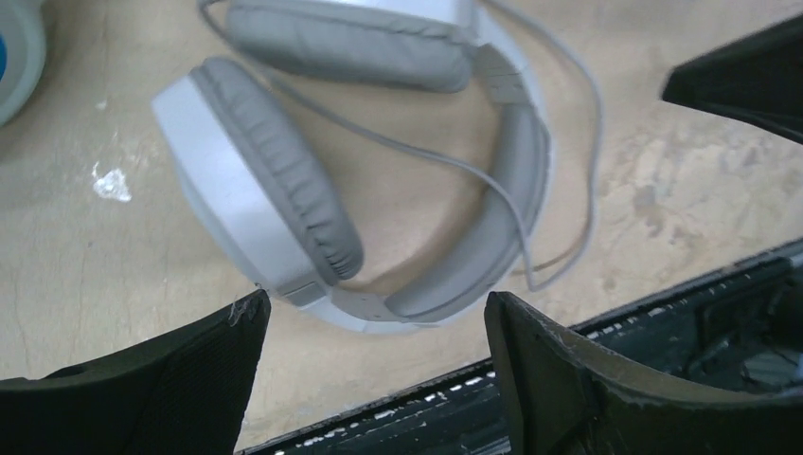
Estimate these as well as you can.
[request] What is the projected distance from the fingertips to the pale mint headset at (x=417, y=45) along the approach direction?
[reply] 0.084 metres
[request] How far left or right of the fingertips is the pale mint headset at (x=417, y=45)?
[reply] right 0.012 metres
